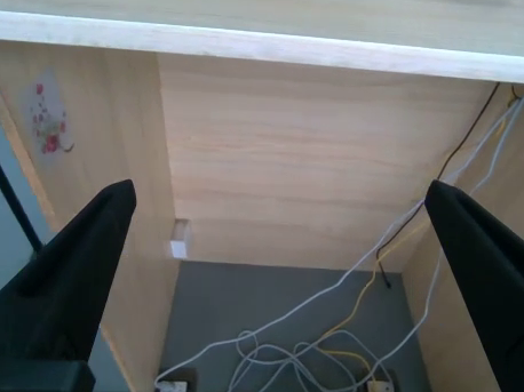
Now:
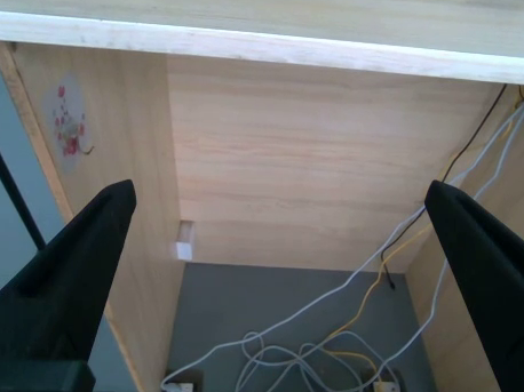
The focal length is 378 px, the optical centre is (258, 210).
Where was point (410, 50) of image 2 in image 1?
[375, 46]
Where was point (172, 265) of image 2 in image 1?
[166, 264]
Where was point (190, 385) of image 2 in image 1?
[184, 384]
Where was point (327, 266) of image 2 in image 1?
[323, 265]
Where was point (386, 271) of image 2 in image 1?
[381, 270]
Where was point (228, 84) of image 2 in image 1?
[219, 82]
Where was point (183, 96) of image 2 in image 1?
[175, 95]
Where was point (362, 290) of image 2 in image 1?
[357, 289]
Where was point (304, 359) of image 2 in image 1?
[298, 358]
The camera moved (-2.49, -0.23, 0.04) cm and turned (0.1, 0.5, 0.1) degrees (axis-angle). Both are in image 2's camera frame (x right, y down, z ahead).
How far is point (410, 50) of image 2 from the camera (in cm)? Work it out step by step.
Match in image 1: (375, 46)
Lens distortion: small
Without the rotation = (375, 46) rotated by (-0.1, -0.5, -0.1) degrees = (371, 47)
Parallax in x = 371 - 410 = -39 px
Pixels from centre = 371 - 258 = 113 px
Depth = (focal length × move right - pixels from centre × move ahead) / parallax = (378 × (-2.49) - 113 × 0.04) / (-39) = (-941.22 - 4.52) / (-39) = -945.74 / (-39) = 24.2 cm
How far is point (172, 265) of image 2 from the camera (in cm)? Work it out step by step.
Match in image 1: (166, 264)
Lens distortion: small
Without the rotation = (166, 264) rotated by (-0.1, -0.5, -0.1) degrees = (163, 265)
Parallax in x = 163 - 172 = -9 px, too small to triangulate
Estimated depth ≈ 94.8 cm
